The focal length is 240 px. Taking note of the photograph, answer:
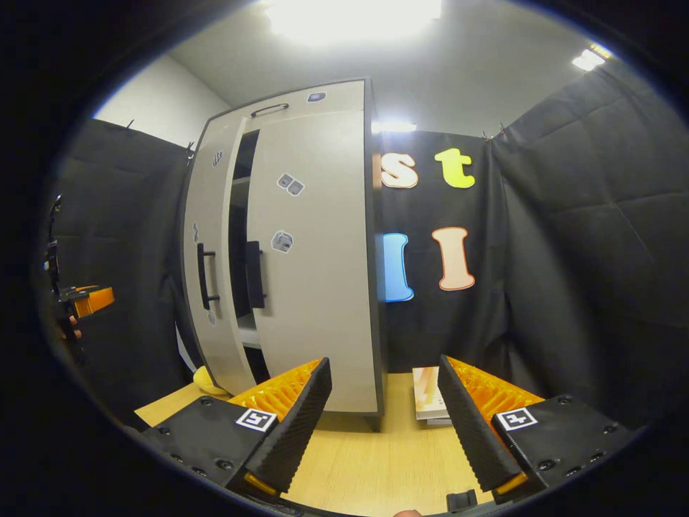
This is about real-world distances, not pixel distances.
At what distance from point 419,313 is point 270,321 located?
0.649 m

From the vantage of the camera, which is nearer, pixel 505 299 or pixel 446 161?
pixel 505 299

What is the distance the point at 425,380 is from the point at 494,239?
31.04 inches

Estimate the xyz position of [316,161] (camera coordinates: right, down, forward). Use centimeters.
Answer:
(-6.7, -23.4, 45.1)

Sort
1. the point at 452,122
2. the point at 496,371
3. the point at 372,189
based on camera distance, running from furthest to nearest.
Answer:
the point at 452,122 → the point at 496,371 → the point at 372,189

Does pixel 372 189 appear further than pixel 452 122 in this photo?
No

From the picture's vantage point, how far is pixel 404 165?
0.981 metres

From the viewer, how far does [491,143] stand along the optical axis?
940 millimetres

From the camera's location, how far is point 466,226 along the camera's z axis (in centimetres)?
93.0

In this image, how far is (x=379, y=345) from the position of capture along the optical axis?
0.445m

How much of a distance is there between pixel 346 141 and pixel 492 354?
115.7 cm

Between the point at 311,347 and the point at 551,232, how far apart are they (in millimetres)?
920

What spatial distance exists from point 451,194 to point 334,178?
2.456 feet

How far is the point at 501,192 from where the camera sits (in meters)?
0.914

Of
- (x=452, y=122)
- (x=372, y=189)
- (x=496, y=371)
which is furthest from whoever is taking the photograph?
(x=452, y=122)

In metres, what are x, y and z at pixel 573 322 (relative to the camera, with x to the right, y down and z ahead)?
(0.767, 0.250, 0.449)

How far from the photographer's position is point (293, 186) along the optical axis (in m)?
0.457

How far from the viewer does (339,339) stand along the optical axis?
456 mm

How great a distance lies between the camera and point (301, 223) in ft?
1.489

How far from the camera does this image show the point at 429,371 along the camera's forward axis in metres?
0.653

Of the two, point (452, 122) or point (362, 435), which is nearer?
point (362, 435)

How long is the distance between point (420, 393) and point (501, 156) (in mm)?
1270

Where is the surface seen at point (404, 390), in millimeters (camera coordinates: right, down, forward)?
(198, 551, 682)
